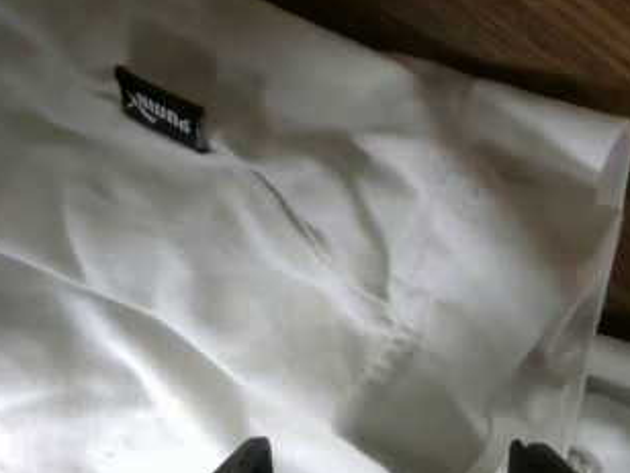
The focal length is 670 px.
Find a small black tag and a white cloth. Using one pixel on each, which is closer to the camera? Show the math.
Small black tag: pixel (156, 107), depth: about 11.2 cm
White cloth: pixel (74, 302), depth: about 13.7 cm
Depths: 11.2 < 13.7
Closer: small black tag
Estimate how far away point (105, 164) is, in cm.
12.2
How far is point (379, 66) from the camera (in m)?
0.109
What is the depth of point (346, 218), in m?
0.110
